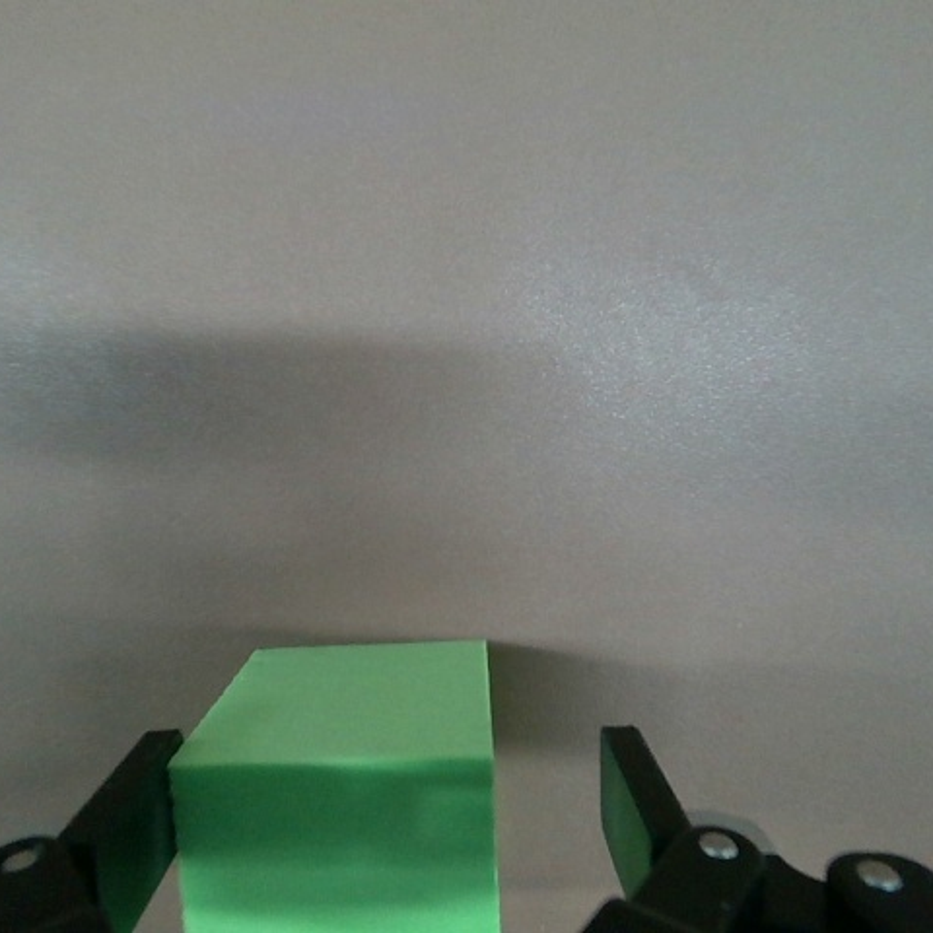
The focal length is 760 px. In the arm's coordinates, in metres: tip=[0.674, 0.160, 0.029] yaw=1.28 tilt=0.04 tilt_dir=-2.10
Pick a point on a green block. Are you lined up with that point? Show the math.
Green block: pixel (343, 780)
Going straight down, the gripper lands at: (394, 743)
Gap right in the picture ≈ -0.006 m
Gap up in the picture ≈ 0.007 m (as if seen from straight overhead; perspective puts the point's pixel below the landing spot)
Picture right, in the arm's axes = (cos(yaw), sin(yaw)) = (cos(1.28), sin(1.28)) = (0.287, 0.958)
Picture up, in the arm's axes = (-sin(yaw), cos(yaw)) = (-0.958, 0.287)
Move = gap right × picture right + gap up × picture up = -0.006 × (0.287, 0.958) + 0.007 × (-0.958, 0.287) = (-0.008, -0.004) m
New position = tip + move = (0.674, 0.160) + (-0.008, -0.004) = (0.666, 0.156) m
Length of the move = √((-0.008)² + (-0.004)²) = 0.009 m
Lined up (within 0.02 m)? 0.009 < 0.02, so yes
